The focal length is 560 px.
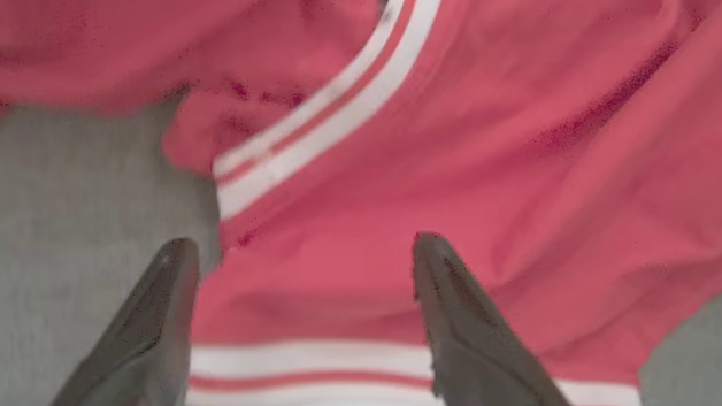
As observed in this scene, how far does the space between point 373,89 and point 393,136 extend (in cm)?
1.7

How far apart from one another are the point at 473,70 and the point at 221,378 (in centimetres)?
11.9

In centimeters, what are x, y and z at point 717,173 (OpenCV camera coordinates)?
(12.6, -1.1, 21.0)

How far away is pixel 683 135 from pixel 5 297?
0.22 meters

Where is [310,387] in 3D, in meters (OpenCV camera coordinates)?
(-0.015, 0.054, 0.164)

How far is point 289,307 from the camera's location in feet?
0.51

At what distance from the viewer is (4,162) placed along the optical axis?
0.15 meters

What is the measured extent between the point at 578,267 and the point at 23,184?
0.18 m

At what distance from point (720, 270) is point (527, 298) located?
102mm

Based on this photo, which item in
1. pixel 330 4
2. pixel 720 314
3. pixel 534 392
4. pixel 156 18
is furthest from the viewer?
pixel 720 314

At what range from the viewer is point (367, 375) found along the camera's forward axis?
0.565ft

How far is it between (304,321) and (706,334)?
0.622 feet

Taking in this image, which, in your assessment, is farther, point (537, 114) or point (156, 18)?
point (537, 114)

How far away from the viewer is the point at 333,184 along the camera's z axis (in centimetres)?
17.2

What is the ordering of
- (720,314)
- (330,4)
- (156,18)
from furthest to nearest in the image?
(720,314), (330,4), (156,18)

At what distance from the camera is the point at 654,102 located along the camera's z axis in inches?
7.64

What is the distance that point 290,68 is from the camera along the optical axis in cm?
15.4

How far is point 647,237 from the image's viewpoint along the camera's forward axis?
0.21 m

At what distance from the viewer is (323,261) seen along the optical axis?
16.1cm

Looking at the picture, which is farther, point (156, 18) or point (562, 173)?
point (562, 173)

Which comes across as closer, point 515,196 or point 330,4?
point 330,4

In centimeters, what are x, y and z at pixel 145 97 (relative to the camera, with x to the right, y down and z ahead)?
(-5.9, -2.9, 14.9)

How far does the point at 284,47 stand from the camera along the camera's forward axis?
154 mm
